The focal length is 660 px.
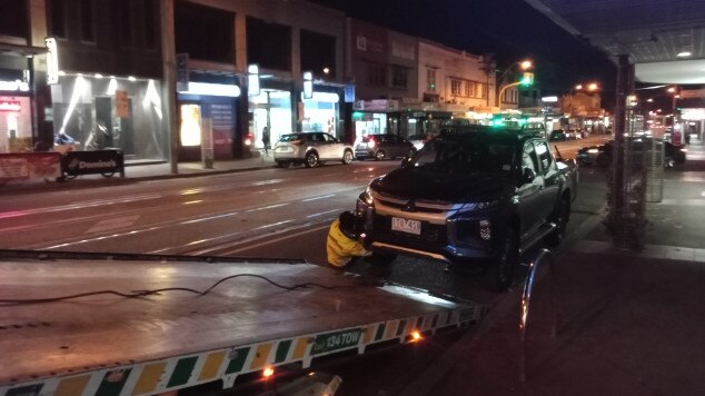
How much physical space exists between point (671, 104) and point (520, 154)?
28.1 m

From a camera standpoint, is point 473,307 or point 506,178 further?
point 506,178

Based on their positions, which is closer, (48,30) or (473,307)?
(473,307)

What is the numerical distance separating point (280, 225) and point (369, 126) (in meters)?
36.4

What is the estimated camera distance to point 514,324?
620 cm

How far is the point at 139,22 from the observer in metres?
29.2

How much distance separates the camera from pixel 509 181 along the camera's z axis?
8039 mm

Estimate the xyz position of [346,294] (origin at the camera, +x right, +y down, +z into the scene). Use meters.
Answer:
(-0.05, 0.82, 5.62)

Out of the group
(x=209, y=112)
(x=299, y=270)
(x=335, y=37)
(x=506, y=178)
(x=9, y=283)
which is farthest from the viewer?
(x=335, y=37)

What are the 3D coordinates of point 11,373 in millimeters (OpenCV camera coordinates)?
(-1346, 692, 2604)

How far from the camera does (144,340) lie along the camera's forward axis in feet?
10.8

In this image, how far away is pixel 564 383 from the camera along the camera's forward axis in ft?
15.8

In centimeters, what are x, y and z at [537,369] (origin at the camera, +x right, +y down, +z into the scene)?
(142, 132, 505)

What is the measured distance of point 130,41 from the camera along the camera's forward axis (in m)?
29.0

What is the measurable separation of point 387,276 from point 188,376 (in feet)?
18.0

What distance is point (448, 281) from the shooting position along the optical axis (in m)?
8.29

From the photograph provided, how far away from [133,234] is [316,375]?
329 inches

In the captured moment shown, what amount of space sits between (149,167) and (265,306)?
85.6 ft

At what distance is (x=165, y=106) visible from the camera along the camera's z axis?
1205 inches

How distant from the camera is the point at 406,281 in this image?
27.1ft

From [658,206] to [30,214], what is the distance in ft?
45.9

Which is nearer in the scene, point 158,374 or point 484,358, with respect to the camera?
point 158,374

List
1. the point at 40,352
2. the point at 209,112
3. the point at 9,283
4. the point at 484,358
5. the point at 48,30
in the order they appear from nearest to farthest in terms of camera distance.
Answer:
the point at 40,352 < the point at 9,283 < the point at 484,358 < the point at 48,30 < the point at 209,112
